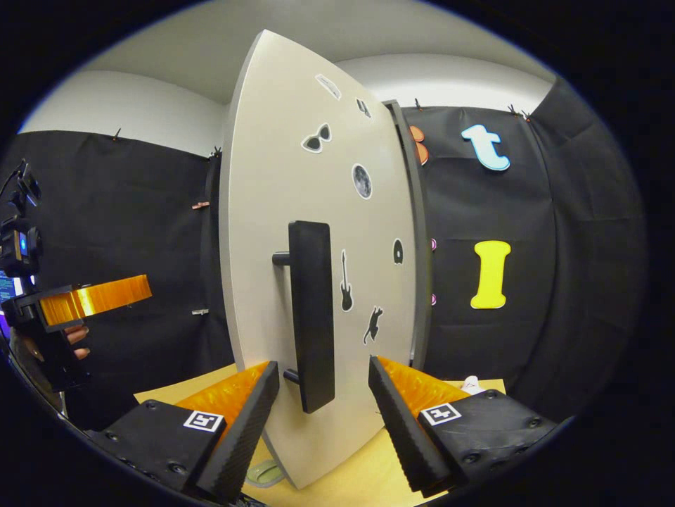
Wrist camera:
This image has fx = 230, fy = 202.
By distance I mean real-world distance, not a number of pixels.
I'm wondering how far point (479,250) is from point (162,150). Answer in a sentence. It's about 154.6 cm.
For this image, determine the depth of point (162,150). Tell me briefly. Close to 81.1 cm.
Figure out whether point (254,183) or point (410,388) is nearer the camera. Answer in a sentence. Point (410,388) is in front.
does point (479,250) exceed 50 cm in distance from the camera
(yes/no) Yes.
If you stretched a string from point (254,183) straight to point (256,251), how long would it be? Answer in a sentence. It comes to 4.7 cm.
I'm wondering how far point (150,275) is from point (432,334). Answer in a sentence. That's roughly 119.9 cm.
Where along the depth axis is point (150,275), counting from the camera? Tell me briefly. Looks like 74.8 cm.
